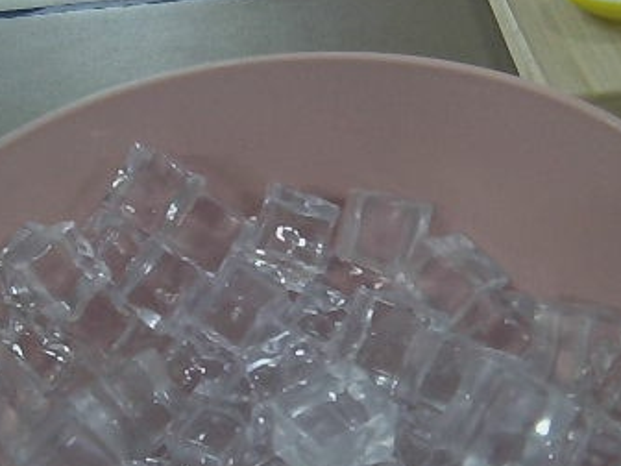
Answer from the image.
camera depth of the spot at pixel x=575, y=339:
8.5 inches
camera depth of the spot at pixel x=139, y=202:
9.9 inches
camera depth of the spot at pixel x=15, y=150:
9.4 inches
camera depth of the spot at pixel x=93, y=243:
9.7 inches
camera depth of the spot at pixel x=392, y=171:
10.5 inches
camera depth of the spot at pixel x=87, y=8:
21.4 inches
